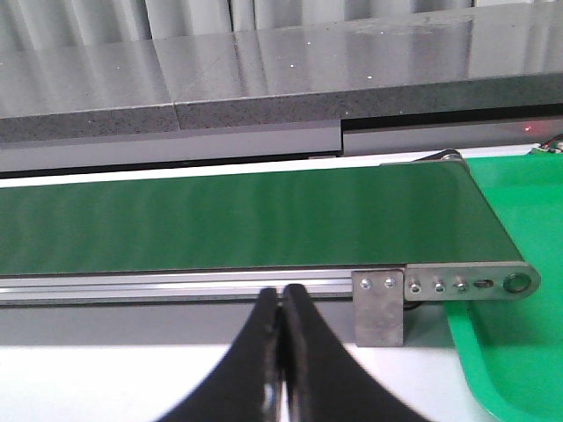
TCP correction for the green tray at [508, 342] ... 15.5 centimeters right / 12.7 centimeters down
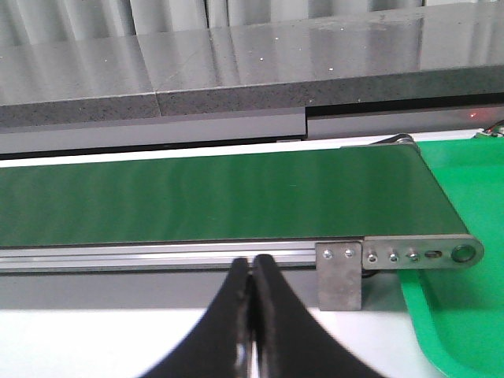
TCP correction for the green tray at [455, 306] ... 15.5 centimeters right / 12.7 centimeters down
